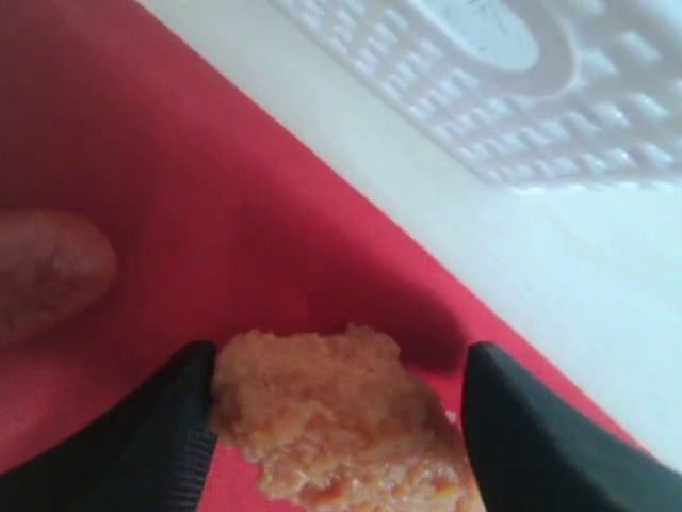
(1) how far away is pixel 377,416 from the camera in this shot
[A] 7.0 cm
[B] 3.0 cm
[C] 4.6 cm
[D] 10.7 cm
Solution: [D] 10.7 cm
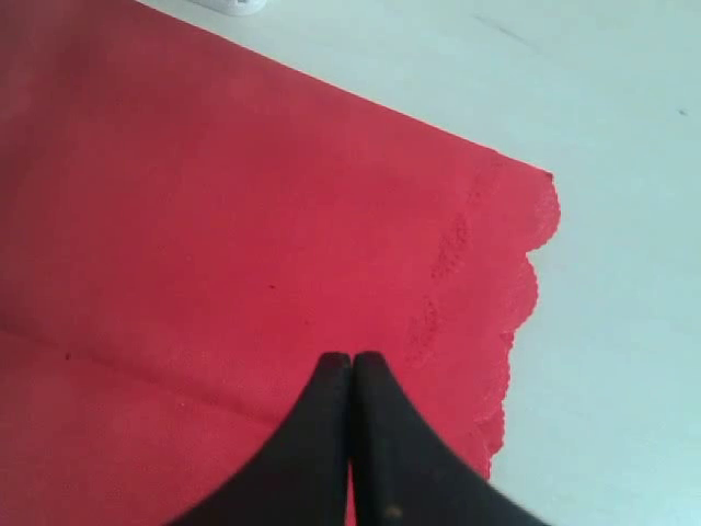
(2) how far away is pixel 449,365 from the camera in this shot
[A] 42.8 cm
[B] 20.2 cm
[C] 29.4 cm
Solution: [B] 20.2 cm
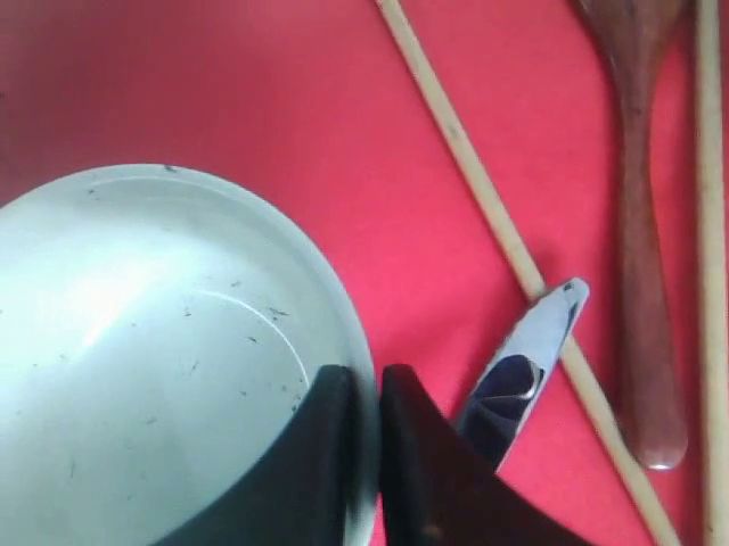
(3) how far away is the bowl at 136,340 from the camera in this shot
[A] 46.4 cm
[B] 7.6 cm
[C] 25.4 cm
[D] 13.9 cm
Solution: [D] 13.9 cm
